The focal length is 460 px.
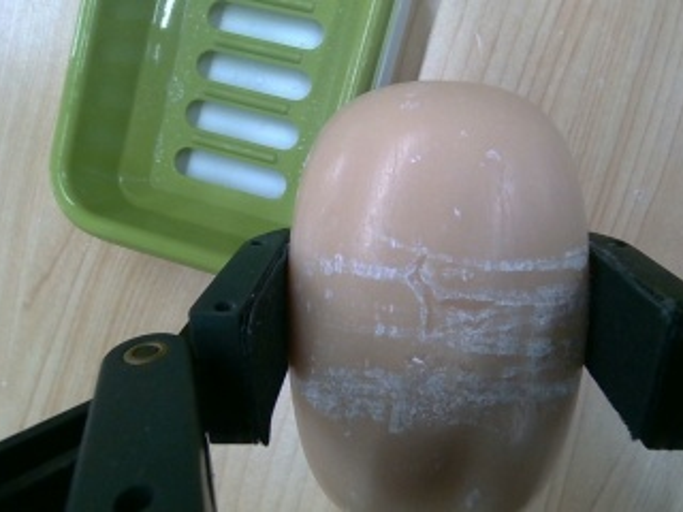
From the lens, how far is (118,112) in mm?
161

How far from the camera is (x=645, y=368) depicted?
66 millimetres

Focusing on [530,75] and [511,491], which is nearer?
[511,491]

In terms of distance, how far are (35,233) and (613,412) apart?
231 millimetres

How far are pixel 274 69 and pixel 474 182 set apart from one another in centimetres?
11.4

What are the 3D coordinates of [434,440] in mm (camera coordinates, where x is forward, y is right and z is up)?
(74, 15, -30)

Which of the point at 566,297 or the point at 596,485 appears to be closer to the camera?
the point at 566,297

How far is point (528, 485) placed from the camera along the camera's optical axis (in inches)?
3.02

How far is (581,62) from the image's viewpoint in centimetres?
14.5

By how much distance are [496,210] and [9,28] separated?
0.699ft

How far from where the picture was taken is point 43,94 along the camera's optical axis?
7.55 inches

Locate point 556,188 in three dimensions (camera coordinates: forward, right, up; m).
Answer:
(0.073, 0.035, 0.011)

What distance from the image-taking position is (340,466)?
0.080 m

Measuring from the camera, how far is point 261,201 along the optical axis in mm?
166

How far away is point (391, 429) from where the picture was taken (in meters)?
0.075

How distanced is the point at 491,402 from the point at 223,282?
0.047 metres

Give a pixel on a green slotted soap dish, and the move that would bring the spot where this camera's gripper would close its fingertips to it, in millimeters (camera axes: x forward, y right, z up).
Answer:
[114, 214], offset (44, -92, 15)

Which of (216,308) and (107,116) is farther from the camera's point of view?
(107,116)

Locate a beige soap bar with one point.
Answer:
(434,289)
